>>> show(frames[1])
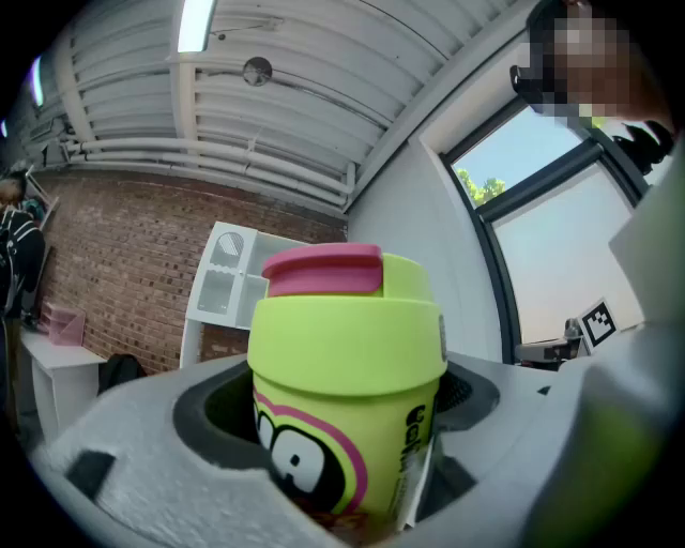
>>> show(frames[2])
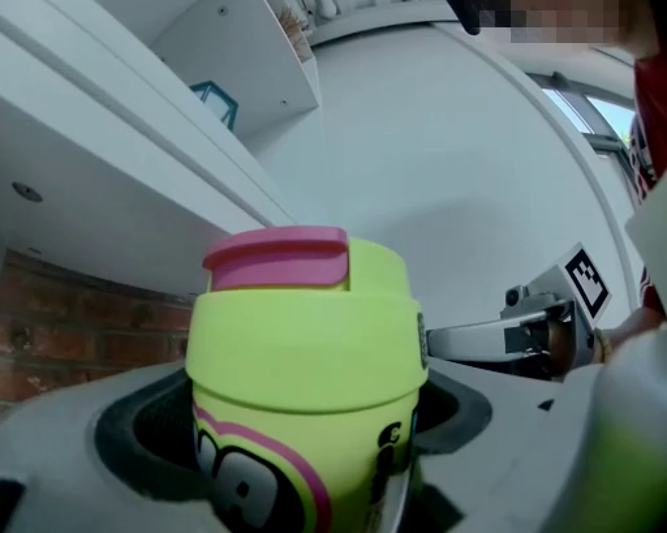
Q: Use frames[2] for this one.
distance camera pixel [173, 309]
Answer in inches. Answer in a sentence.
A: The range from the camera to pixel [173, 309] is 12.0 inches.
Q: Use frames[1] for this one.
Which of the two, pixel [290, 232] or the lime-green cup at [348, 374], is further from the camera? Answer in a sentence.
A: Between pixel [290, 232] and the lime-green cup at [348, 374], the more distant from the lens is pixel [290, 232].
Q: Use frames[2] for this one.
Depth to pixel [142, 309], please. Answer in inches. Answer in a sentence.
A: Relative to the camera, pixel [142, 309] sits at a depth of 9.5 inches.
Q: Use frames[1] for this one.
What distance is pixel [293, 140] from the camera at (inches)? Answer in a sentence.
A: Measured from the camera, pixel [293, 140] is 51.2 inches away.
